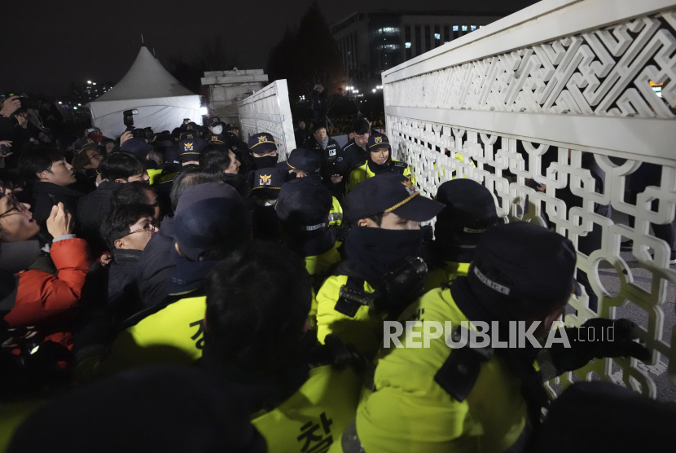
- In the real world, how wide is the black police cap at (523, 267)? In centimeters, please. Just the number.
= 19.9
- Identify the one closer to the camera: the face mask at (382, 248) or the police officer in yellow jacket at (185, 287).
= police officer in yellow jacket
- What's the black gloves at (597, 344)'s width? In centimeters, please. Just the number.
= 9.4
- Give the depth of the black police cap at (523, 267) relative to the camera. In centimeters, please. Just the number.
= 86.4
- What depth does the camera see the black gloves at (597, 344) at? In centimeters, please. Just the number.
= 106.0
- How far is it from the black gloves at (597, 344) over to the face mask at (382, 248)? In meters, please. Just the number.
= 0.588
